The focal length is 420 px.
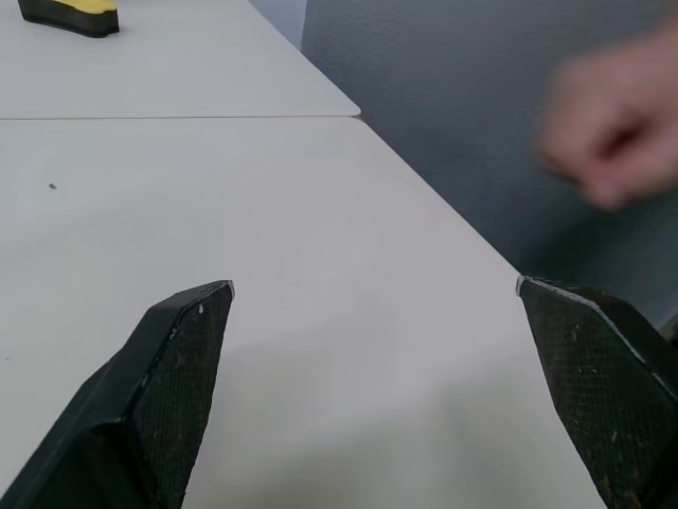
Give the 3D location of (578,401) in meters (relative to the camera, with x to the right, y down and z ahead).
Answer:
(0.045, 0.027, 0.076)

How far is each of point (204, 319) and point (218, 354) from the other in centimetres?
1.2

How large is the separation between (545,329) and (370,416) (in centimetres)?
6.2

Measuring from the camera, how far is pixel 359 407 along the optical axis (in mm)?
129

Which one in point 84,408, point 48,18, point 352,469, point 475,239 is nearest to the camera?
point 84,408

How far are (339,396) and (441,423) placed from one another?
3.2cm

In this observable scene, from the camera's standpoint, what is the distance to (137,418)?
2.31 inches

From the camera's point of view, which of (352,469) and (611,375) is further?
(352,469)

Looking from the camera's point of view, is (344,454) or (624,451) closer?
(624,451)

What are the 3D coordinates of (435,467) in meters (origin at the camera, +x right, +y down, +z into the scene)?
(0.029, 0.060, 0.117)

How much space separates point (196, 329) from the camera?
0.258ft

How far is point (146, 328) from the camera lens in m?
0.072

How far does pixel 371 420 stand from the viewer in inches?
4.99

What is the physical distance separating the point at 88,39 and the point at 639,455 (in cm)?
44.2

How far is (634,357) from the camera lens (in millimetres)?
63

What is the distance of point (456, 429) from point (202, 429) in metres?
0.079

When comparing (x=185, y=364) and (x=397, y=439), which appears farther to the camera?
(x=397, y=439)

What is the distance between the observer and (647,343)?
0.065 metres

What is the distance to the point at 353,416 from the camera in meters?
0.127

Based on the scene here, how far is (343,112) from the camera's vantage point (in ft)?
1.161

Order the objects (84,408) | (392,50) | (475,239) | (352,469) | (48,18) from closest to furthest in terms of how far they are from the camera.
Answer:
(84,408) → (352,469) → (475,239) → (48,18) → (392,50)

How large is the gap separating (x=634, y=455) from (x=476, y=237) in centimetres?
17.7

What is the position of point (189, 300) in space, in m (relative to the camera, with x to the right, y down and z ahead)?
(-0.028, 0.009, 0.081)
